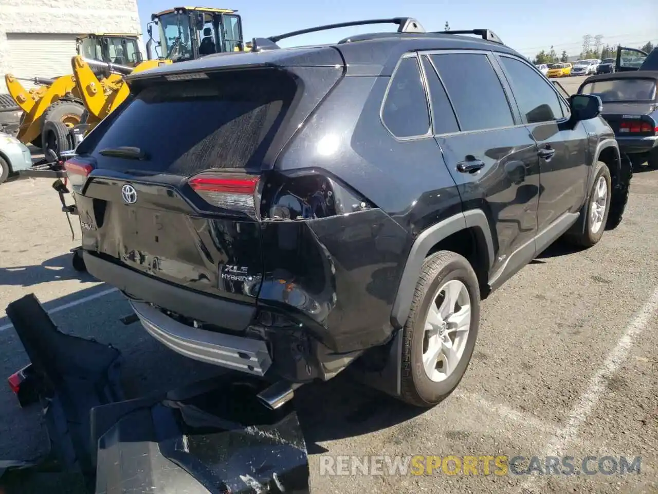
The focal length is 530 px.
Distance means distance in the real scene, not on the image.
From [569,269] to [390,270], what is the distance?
125 inches

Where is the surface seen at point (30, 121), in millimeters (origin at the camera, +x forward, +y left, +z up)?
(12922, 7226, 3038)

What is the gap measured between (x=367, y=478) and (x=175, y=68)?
2.25 m

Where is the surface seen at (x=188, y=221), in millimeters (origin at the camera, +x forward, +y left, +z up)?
(2328, 610, 111)

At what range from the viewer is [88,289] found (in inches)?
199

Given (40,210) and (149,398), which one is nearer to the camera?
(149,398)

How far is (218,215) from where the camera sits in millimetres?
2213

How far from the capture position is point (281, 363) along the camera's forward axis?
227 cm

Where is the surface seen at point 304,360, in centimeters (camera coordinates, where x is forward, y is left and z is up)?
(225, 10, -48)

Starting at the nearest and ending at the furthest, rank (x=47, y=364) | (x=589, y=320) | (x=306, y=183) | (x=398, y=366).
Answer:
(x=306, y=183)
(x=398, y=366)
(x=47, y=364)
(x=589, y=320)

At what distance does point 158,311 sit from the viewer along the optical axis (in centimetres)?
281

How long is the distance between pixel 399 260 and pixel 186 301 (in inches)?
39.0

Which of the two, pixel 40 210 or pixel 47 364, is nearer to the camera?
pixel 47 364

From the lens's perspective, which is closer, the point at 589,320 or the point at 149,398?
the point at 149,398

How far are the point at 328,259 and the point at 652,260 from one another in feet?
13.7

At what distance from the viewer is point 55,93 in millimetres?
12922

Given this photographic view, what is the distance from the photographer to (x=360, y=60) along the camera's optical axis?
2.54 meters

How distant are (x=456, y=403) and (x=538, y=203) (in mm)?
1618

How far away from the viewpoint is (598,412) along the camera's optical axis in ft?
9.48

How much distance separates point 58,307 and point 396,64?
364 cm

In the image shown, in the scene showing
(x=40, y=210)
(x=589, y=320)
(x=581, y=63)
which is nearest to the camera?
(x=589, y=320)

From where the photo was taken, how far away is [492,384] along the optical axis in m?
3.21

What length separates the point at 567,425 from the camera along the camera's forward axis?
2.81 meters
